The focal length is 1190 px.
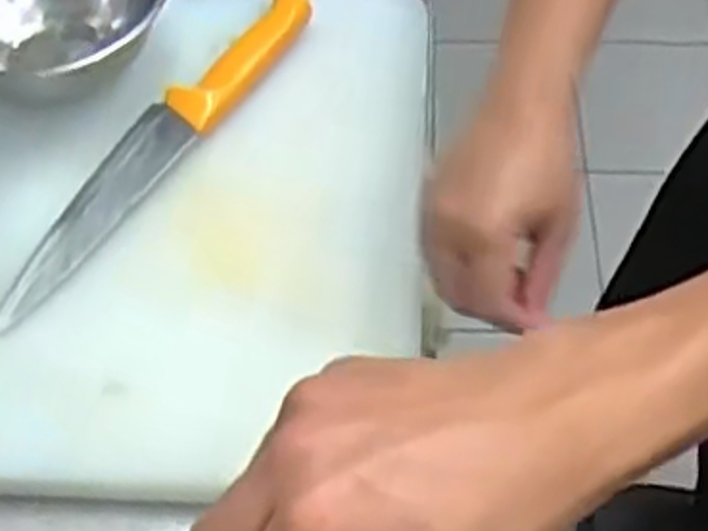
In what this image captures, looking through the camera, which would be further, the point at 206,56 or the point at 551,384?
the point at 206,56

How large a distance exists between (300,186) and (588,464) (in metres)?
0.41

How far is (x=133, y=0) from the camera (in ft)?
2.62

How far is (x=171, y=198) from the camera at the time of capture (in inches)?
28.46

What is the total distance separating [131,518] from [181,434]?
0.167 ft

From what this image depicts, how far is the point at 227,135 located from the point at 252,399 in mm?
182

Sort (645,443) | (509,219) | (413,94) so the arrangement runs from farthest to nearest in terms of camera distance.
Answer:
(413,94) → (509,219) → (645,443)

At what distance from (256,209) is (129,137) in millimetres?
97

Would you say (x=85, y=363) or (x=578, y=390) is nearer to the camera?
(x=578, y=390)

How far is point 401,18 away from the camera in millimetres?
803

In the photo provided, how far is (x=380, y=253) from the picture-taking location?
2.326 feet

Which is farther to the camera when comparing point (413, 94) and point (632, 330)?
point (413, 94)

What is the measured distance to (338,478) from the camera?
1.093 ft

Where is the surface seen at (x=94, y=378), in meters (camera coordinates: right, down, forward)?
(-0.140, 0.061, 0.640)

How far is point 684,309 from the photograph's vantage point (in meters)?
0.38

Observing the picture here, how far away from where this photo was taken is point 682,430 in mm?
350

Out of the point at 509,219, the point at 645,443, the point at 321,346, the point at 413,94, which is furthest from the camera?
the point at 413,94

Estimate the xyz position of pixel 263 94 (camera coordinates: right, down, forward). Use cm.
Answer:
(-5.8, -11.0, 76.2)

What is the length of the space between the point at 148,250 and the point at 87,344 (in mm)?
76

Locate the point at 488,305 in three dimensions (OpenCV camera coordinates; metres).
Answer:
(0.068, 0.020, 0.611)

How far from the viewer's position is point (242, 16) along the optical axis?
0.84m

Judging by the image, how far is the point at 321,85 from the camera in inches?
30.12

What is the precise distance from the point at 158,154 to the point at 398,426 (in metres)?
0.43
